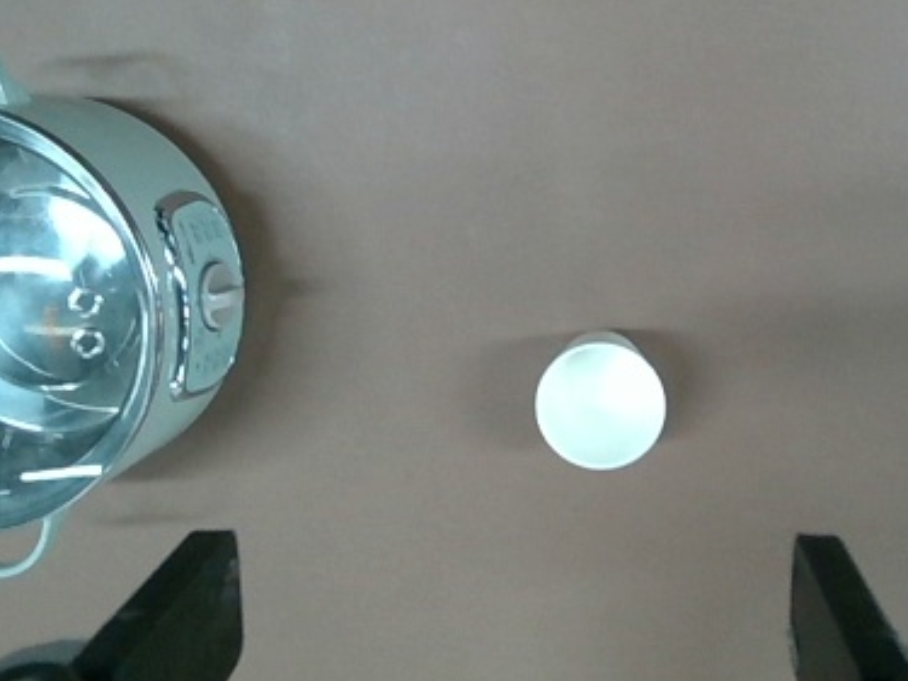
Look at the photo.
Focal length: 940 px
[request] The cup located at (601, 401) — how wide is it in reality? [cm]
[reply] Approximately 7.8 cm
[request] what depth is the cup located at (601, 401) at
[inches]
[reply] Approximately 21.6 in
